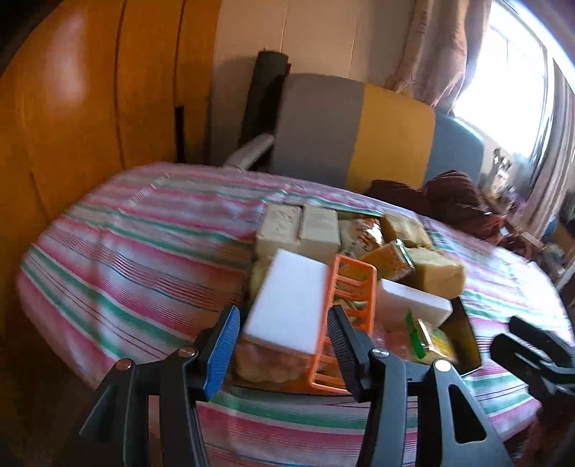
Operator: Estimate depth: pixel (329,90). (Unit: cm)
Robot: About 80cm
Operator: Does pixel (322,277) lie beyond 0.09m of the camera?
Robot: Yep
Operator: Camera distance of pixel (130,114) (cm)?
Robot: About 56cm
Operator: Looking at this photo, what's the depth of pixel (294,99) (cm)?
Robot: About 84cm
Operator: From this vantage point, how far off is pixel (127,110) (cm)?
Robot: About 53cm
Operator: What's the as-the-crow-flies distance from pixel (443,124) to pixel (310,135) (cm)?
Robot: About 69cm
